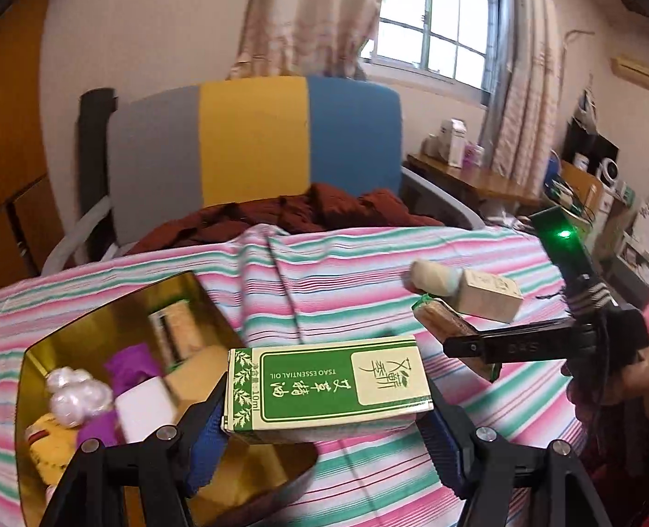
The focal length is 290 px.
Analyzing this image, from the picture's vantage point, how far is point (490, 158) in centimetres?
141.1

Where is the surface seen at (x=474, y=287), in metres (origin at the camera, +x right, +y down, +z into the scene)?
(0.207, 0.028, 0.358)

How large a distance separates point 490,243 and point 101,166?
4.321 feet

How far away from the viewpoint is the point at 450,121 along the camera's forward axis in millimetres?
1126

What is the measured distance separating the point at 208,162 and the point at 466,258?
2.730ft

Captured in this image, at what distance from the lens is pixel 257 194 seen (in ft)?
3.147

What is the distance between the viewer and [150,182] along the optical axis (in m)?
0.850

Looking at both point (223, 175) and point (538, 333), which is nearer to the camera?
point (538, 333)

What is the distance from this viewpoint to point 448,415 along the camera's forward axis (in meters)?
0.074

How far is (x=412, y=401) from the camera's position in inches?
3.21

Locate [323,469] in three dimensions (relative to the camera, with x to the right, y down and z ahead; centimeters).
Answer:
(-0.1, 16.6, 18.8)

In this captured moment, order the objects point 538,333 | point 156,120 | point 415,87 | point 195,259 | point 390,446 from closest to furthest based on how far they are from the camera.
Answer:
point 538,333, point 390,446, point 195,259, point 156,120, point 415,87

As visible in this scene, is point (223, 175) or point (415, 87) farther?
point (415, 87)

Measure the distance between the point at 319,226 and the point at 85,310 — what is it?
23.76 inches

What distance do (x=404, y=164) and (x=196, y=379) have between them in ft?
4.601

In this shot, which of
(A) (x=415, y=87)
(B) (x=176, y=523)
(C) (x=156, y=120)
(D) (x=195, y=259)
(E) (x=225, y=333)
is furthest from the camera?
(A) (x=415, y=87)

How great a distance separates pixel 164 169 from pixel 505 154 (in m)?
1.676

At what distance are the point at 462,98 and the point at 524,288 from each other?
1382 mm

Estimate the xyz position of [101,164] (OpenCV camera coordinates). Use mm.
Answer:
(-860, -420, 819)

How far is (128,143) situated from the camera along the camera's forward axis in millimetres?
783

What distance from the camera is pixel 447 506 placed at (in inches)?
6.10

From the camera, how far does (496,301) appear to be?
357 millimetres

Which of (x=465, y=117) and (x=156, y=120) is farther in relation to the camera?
(x=465, y=117)
